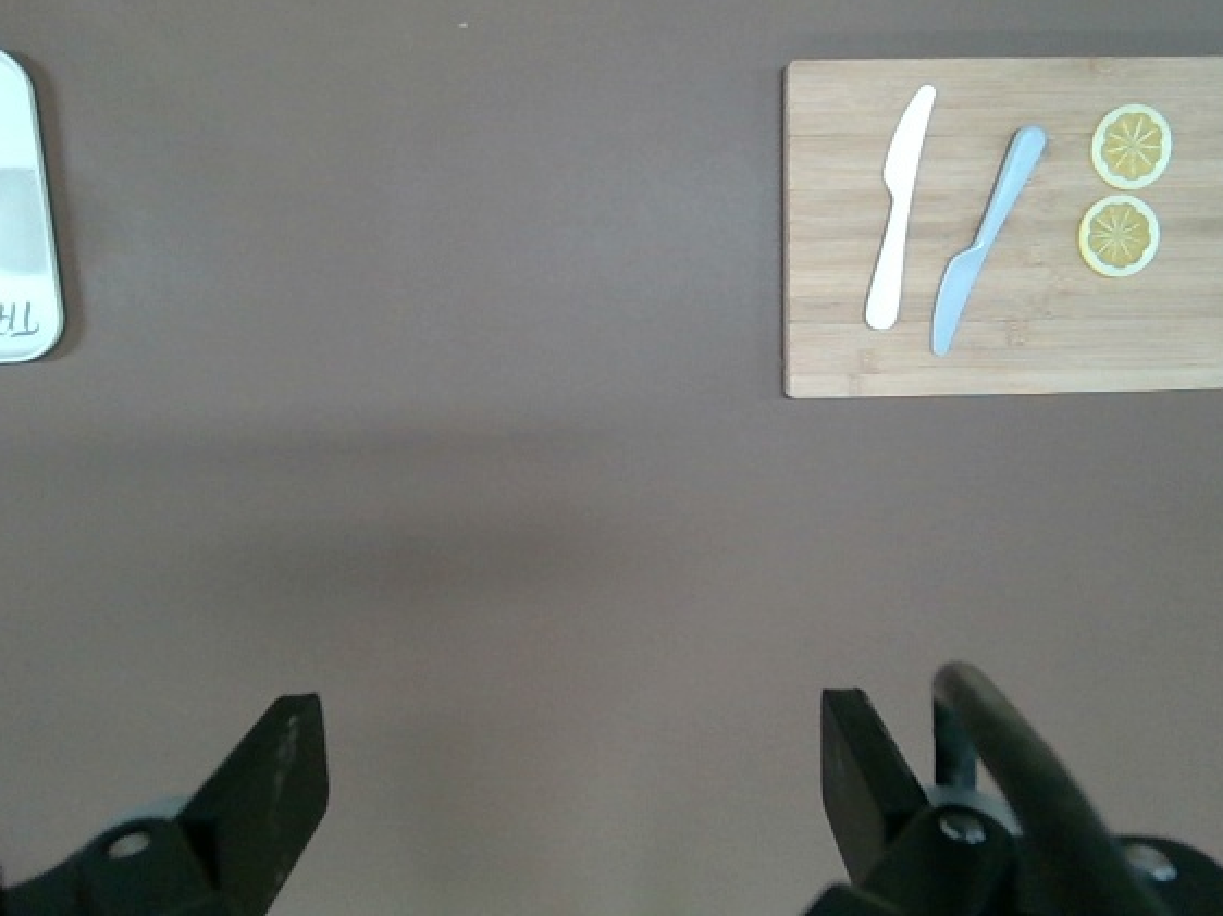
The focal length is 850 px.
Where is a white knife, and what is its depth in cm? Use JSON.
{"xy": [906, 149], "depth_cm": 59.1}
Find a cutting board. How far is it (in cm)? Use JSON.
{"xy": [1049, 327], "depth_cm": 61.2}
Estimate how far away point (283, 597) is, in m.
0.633
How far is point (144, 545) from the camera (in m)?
0.627
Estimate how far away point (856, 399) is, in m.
0.625
